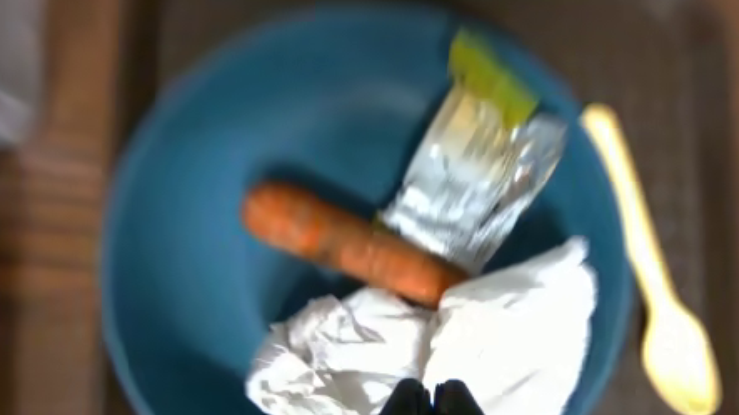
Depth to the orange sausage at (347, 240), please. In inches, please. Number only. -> 8.9
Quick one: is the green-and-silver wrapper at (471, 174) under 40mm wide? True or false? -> false
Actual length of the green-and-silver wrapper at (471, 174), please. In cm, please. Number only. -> 8.2
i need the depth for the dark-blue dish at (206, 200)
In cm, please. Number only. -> 22.9
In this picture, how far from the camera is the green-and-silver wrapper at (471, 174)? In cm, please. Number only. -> 24.5
